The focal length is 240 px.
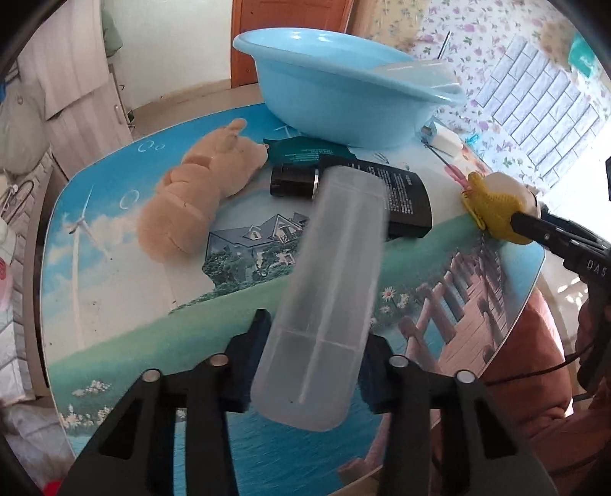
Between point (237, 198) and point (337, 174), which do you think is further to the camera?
point (237, 198)

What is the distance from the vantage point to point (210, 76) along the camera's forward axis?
1.12 metres

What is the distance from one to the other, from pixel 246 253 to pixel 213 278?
0.03 m

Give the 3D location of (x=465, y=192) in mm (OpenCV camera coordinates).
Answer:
(166, -65, 196)

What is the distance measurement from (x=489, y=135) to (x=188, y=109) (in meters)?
1.79

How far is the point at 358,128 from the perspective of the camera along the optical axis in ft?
0.59

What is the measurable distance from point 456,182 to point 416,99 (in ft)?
0.45

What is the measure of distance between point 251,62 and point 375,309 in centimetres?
174.0

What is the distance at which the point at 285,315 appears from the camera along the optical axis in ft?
0.29

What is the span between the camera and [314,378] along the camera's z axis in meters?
0.08

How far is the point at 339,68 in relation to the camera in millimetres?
110

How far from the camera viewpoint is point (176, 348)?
11.2 cm

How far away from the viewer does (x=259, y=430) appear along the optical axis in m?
0.10

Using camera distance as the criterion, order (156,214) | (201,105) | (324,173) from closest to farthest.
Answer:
(156,214), (324,173), (201,105)

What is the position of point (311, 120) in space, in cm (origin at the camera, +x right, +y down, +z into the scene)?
(0.5, -11.9, 18.3)

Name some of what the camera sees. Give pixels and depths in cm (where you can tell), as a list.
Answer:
- clear plastic box [328, 290]
- tan plush [199, 183]: 11.9 cm
- black bottle [408, 202]: 15.5 cm

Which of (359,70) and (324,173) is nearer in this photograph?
(359,70)

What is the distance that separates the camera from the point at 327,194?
11.3 centimetres
